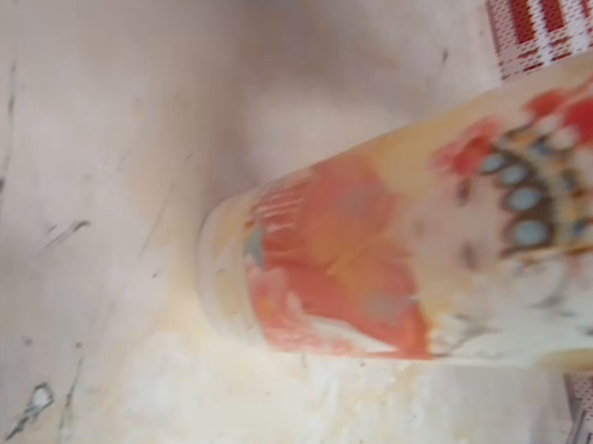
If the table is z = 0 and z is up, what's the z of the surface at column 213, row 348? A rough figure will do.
Measured up from the table, the surface at column 213, row 348 is at 0 centimeters.
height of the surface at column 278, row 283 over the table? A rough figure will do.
The surface at column 278, row 283 is 4 centimeters above the table.
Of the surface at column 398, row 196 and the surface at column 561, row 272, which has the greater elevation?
The one that's higher is the surface at column 561, row 272.
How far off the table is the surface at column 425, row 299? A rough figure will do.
Relative to the table, the height of the surface at column 425, row 299 is 9 centimeters.
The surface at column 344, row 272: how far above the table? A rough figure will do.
The surface at column 344, row 272 is 6 centimeters above the table.
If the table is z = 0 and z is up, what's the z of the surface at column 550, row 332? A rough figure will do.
Relative to the table, the height of the surface at column 550, row 332 is 11 centimeters.
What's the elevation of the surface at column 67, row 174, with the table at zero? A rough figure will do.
Relative to the table, the height of the surface at column 67, row 174 is 0 centimeters.
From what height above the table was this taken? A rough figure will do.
The camera is 14 centimeters above the table.
